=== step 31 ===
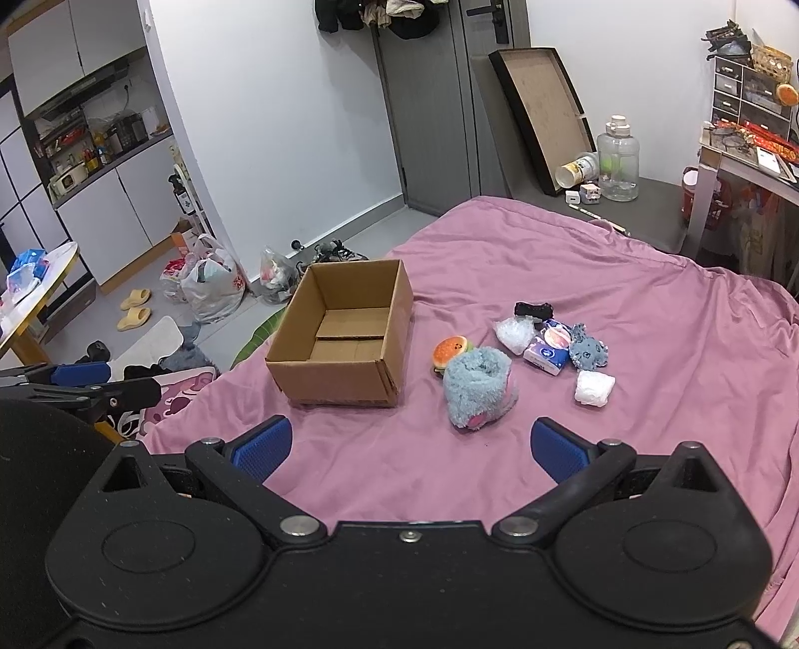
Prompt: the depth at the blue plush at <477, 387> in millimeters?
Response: 409 mm

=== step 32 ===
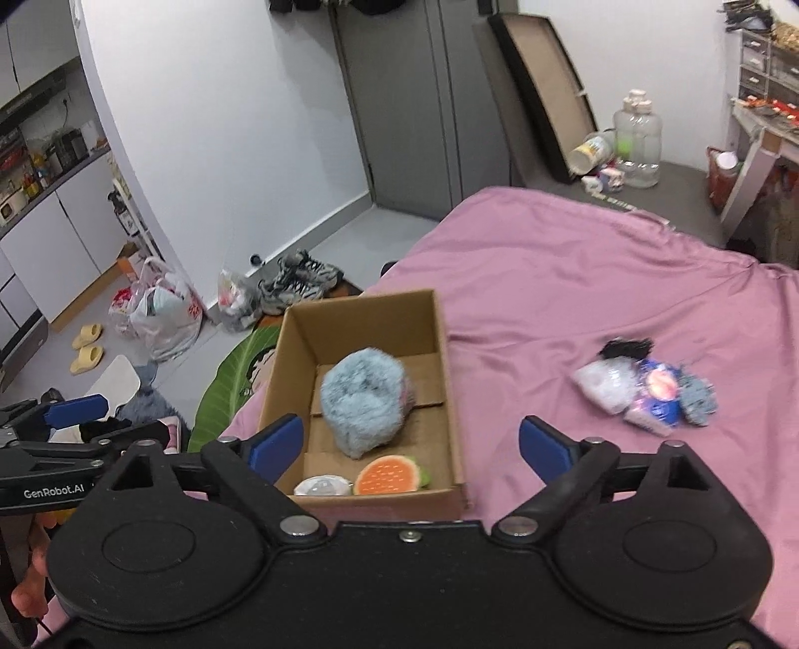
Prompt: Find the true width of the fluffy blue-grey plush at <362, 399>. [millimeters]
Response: 86 mm

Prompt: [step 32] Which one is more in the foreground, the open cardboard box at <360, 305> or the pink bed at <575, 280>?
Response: the open cardboard box

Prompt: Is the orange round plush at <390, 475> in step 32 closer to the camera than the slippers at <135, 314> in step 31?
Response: yes

